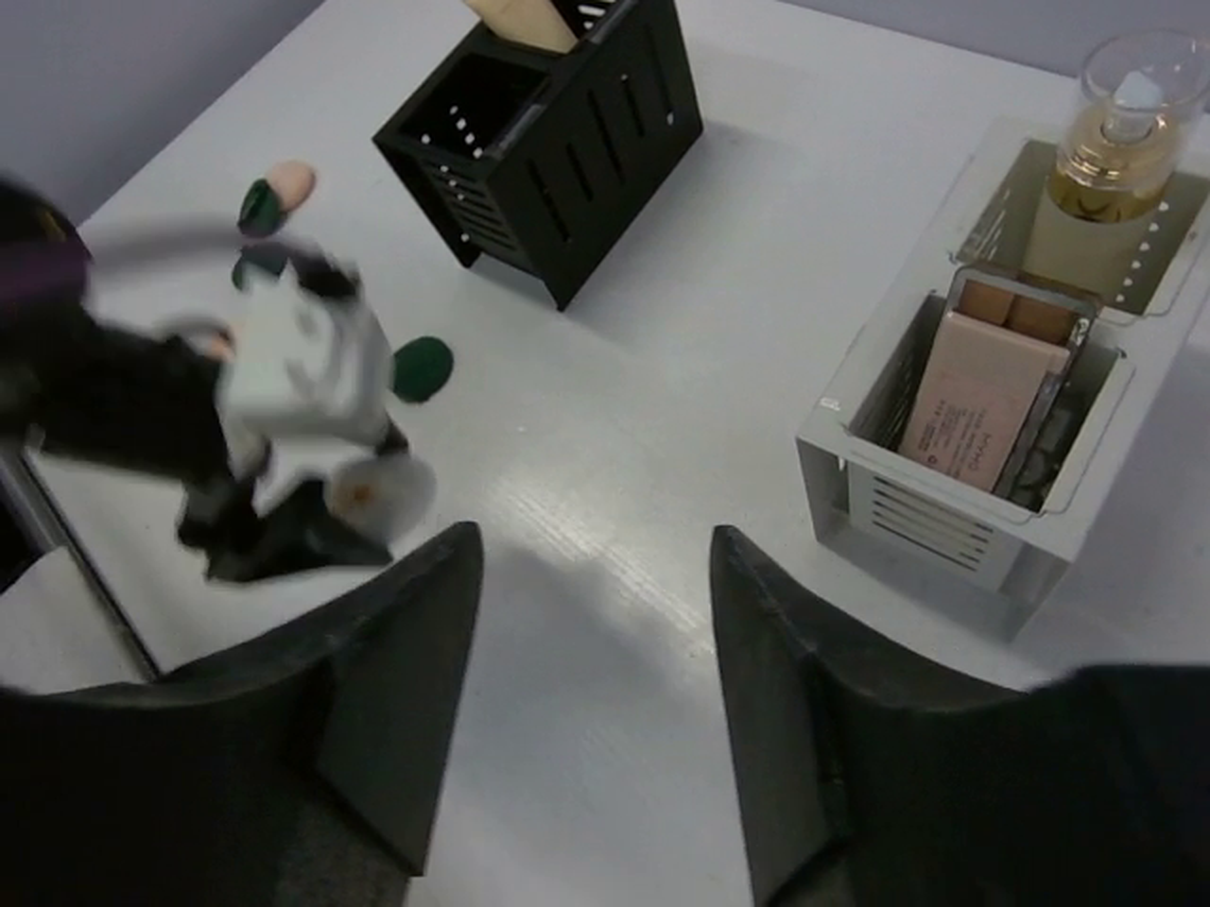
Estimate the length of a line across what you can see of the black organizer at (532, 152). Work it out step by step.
Actual size ≈ 16.0 cm
Opposite edges: (466, 39), (644, 203)
Size in pixels = √((644 - 466)² + (203 - 39)²) = 242 px
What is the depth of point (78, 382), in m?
0.256
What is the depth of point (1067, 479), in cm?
26.0
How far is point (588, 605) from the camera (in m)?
0.429
